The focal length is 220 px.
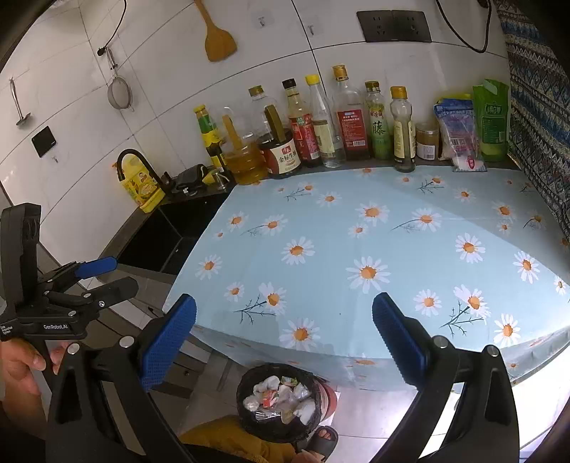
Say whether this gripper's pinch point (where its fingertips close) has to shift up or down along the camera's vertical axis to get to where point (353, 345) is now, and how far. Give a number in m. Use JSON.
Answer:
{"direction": "down", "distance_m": 0.099}

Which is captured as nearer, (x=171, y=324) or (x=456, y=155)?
(x=171, y=324)

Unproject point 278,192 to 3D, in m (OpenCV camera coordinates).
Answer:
(-0.011, -0.109, 0.537)

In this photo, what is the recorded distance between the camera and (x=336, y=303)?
0.288 meters

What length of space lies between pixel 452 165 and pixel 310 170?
38.4 cm

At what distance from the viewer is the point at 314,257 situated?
360 millimetres

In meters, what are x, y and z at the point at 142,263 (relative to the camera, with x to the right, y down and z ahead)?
(-0.544, 0.106, 0.720)

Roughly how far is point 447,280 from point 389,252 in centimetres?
10.6

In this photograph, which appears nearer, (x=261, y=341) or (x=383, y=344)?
(x=383, y=344)

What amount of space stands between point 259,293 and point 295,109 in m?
0.428

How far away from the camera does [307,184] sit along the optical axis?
52.1 cm

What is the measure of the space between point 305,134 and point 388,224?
1.008 ft

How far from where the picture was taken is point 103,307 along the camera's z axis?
120mm

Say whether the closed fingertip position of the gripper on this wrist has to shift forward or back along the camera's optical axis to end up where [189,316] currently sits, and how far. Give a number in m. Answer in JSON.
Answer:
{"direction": "back", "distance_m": 0.027}

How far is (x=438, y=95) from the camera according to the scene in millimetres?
354

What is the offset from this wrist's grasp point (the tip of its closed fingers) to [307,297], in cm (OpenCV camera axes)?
(3.6, 5.3, 18.2)

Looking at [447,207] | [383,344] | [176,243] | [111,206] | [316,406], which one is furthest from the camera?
[176,243]

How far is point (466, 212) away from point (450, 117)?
0.249 meters

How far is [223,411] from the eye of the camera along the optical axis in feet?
2.866

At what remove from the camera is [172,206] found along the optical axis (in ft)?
2.526

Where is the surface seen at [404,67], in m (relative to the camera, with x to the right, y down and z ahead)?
(0.292, -0.404, 0.341)

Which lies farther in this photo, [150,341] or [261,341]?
[261,341]

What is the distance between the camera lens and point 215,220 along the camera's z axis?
0.541 metres

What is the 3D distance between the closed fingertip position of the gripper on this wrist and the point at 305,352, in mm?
178

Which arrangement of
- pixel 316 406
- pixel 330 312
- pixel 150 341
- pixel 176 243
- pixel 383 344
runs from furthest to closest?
1. pixel 176 243
2. pixel 316 406
3. pixel 330 312
4. pixel 383 344
5. pixel 150 341

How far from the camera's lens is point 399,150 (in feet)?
1.331

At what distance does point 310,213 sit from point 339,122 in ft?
0.800
